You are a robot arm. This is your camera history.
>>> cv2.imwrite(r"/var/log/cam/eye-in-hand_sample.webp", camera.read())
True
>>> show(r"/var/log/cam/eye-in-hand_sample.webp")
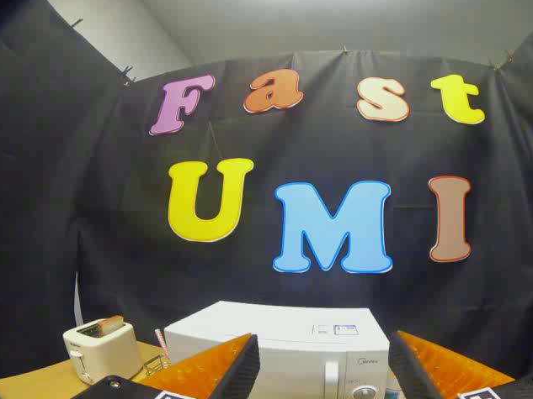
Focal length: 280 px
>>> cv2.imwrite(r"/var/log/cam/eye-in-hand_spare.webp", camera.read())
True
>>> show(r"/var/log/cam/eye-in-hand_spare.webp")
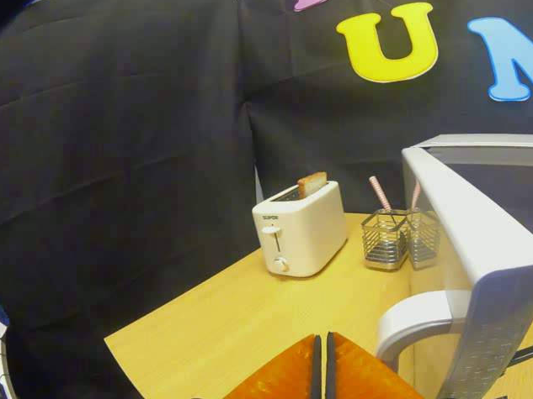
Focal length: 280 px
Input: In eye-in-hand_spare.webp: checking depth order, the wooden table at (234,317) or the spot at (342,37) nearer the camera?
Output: The wooden table at (234,317).
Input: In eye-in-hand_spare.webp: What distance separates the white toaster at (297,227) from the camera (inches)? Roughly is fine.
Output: Around 18 inches.
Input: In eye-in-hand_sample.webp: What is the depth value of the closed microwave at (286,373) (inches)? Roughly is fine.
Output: Around 14 inches.
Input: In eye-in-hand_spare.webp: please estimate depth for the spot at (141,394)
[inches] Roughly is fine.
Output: Around 11 inches.
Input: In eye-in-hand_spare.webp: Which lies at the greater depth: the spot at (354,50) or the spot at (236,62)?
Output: The spot at (236,62).
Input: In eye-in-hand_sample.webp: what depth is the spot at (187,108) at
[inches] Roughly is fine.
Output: Around 42 inches.
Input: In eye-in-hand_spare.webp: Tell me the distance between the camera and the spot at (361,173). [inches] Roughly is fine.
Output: Around 31 inches.
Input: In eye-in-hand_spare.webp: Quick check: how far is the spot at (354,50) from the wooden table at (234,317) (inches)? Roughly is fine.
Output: Around 34 inches.
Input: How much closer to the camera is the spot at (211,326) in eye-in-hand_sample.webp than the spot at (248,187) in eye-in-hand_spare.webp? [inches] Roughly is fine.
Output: 23 inches.
